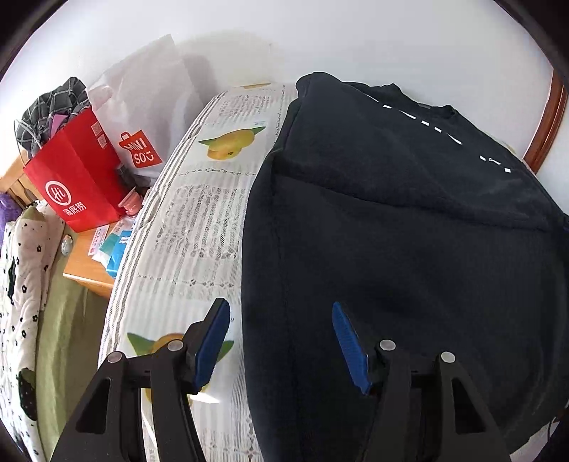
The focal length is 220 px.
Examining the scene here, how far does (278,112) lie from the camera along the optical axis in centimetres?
27.8

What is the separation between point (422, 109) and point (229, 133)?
0.37 metres

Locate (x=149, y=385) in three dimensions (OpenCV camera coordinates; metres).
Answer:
(-0.052, 0.054, 0.061)

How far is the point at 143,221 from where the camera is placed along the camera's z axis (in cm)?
19.0

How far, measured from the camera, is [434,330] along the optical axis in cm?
11.8

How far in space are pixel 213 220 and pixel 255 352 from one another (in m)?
0.12

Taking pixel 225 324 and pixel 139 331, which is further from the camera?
pixel 139 331

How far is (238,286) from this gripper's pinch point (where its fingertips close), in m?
0.04

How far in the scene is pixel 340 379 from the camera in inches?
4.28

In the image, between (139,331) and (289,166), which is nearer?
(139,331)

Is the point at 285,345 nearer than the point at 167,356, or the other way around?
the point at 167,356

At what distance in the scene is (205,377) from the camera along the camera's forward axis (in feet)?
0.23

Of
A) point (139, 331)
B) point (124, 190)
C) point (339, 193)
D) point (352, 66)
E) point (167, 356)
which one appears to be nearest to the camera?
point (167, 356)

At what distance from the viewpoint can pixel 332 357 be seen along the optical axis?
0.12m

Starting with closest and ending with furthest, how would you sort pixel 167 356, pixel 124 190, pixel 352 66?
1. pixel 167 356
2. pixel 352 66
3. pixel 124 190

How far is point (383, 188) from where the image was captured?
0.18 metres

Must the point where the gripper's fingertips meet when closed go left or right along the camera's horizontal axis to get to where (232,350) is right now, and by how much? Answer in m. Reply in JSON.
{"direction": "left", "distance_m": 0.032}

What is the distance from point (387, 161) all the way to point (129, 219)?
51.6 centimetres

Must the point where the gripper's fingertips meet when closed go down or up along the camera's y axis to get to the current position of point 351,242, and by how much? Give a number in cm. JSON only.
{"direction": "up", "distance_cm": 3.7}

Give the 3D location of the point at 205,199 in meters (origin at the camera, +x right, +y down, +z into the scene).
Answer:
(-0.072, -0.045, 0.196)

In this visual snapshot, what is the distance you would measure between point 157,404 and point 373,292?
137 mm

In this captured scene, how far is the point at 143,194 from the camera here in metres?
0.44

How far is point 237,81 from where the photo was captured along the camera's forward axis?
0.36 m

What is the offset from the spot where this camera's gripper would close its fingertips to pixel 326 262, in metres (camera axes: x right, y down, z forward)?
(0.032, -0.024, 0.019)

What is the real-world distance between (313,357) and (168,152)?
44.0 centimetres

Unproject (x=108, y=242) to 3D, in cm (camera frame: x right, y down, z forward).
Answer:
(-38.4, -1.0, 37.4)

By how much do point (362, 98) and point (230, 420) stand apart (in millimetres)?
408
